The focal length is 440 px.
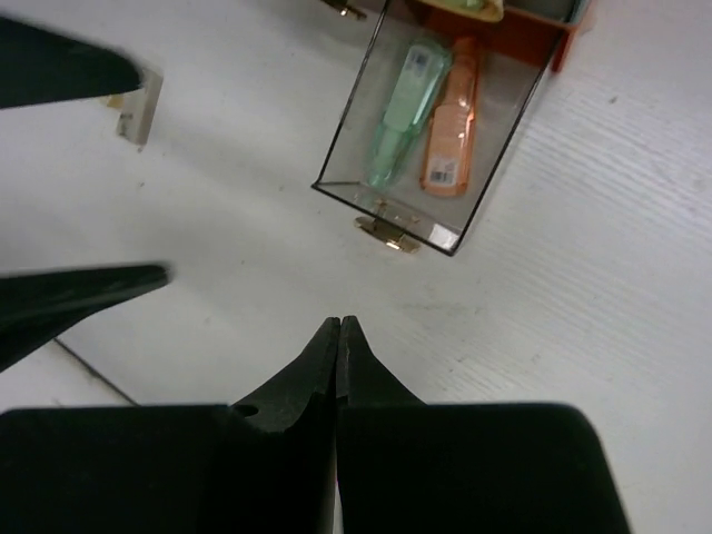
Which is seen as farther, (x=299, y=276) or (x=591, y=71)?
(x=299, y=276)

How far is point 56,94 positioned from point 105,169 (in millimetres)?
260

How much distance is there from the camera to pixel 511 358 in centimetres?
27.0

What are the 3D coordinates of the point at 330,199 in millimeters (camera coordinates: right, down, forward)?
(-18, -47, 294)

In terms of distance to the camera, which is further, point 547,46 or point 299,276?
point 299,276

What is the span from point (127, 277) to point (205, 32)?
10.11 inches

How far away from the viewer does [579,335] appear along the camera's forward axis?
10.01 inches

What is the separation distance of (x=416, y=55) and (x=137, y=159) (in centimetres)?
23.3

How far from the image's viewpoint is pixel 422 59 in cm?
24.0

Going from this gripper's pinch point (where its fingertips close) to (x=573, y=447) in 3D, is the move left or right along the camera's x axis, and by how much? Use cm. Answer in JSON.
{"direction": "right", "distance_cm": 2.1}

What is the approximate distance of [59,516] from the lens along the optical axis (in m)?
0.029

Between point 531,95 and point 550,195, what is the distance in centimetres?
5.6

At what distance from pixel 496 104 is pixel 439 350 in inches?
6.04

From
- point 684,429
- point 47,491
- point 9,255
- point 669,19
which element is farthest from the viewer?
point 9,255

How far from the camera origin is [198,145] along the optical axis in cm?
32.2

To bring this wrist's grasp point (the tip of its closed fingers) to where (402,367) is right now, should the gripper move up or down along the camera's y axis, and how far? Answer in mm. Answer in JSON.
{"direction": "down", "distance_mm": 47}

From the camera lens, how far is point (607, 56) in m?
0.226

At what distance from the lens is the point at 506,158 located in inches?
9.92

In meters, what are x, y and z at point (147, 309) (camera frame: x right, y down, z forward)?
(-0.177, 0.033, 0.367)

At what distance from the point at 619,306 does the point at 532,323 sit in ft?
0.155

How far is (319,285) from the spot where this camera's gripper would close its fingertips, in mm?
160

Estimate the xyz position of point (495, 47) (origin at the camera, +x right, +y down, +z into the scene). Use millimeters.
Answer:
(75, -122, 239)

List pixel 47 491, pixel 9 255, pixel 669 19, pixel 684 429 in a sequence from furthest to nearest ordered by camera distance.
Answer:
pixel 9 255, pixel 684 429, pixel 669 19, pixel 47 491

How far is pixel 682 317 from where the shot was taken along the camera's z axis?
0.769ft

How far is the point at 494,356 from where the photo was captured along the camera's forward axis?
273mm

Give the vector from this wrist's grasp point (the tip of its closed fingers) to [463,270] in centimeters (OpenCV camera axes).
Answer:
(7.0, -1.9, 12.2)

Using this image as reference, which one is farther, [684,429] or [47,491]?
[684,429]
